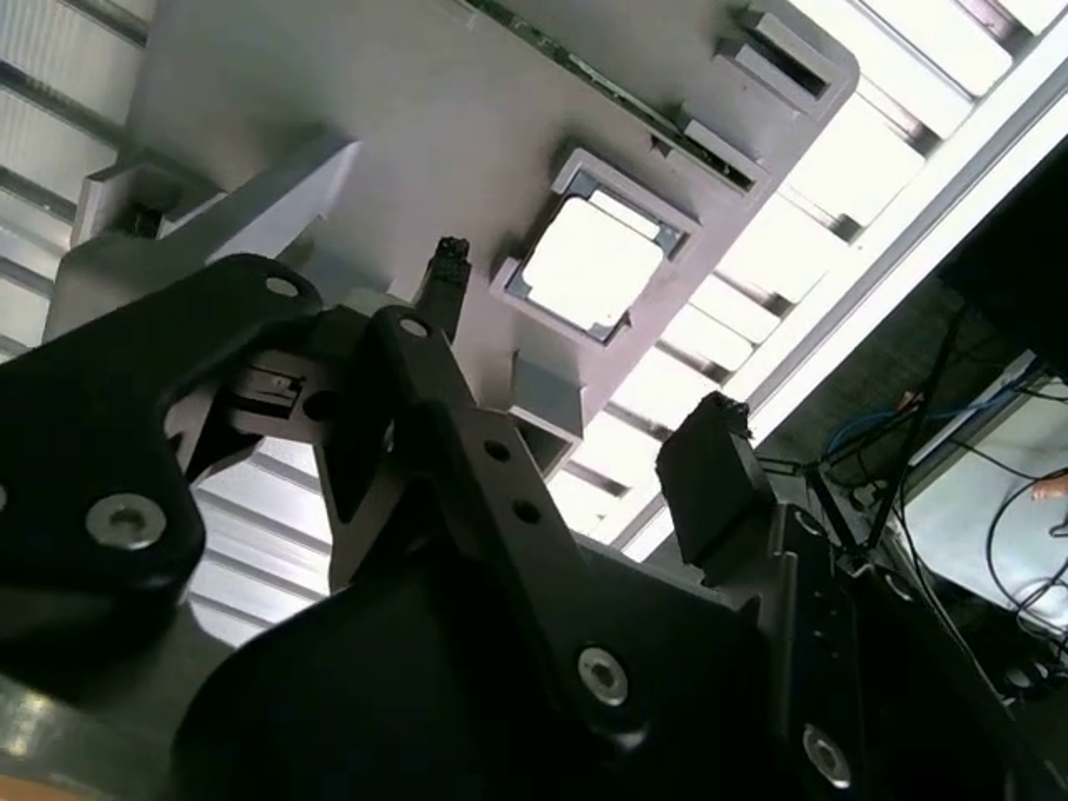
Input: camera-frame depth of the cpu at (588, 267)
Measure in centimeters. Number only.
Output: 25.1
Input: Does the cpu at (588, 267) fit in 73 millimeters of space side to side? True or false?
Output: true
